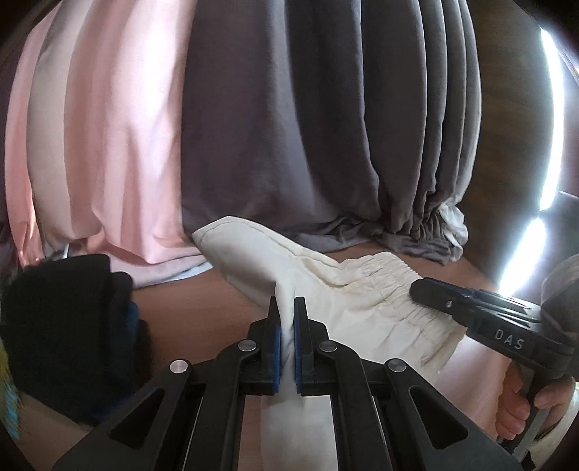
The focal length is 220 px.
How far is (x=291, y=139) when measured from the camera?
1.146ft

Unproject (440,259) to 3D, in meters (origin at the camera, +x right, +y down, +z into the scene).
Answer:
(0.431, 0.035, 0.520)

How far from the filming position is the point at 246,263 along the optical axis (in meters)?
0.138

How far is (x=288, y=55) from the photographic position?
0.273 meters

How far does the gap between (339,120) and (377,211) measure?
0.847 feet

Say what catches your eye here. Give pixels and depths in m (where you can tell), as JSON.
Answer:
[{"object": "grey curtain", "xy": [326, 127], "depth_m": 0.398}, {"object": "pink curtain", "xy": [101, 145]}, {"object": "cream pants", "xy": [326, 286]}]

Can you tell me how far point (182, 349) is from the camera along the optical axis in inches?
12.85

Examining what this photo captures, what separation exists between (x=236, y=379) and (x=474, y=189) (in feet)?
2.398

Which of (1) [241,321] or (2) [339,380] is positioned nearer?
(2) [339,380]

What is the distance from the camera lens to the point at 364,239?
0.597 m

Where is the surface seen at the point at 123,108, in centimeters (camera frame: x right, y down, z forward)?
(-23.2, -19.7, 20.4)

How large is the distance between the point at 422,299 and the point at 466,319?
0.049 metres

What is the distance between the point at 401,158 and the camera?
1.372 feet

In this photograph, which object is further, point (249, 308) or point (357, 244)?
point (357, 244)

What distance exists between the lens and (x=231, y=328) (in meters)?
0.375

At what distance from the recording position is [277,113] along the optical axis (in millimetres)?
305

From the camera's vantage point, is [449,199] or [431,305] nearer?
[431,305]

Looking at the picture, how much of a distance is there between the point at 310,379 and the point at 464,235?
687mm
